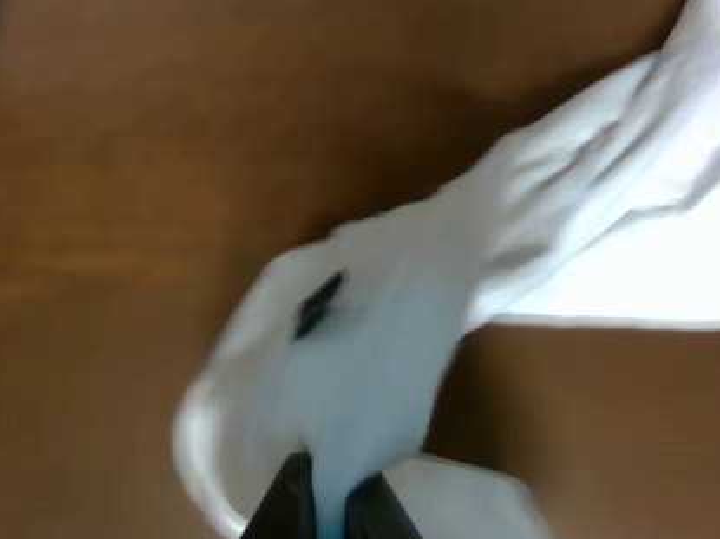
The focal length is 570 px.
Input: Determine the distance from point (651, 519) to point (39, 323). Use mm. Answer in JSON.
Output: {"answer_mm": 312}
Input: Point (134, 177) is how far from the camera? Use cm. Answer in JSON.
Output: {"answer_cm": 29.4}
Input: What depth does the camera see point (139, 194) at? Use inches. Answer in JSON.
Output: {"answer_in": 11.5}
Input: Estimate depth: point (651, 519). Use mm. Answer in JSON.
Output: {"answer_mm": 259}
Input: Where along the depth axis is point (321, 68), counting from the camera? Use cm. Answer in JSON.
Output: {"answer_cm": 30.0}
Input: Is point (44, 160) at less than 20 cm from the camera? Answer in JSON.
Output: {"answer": false}
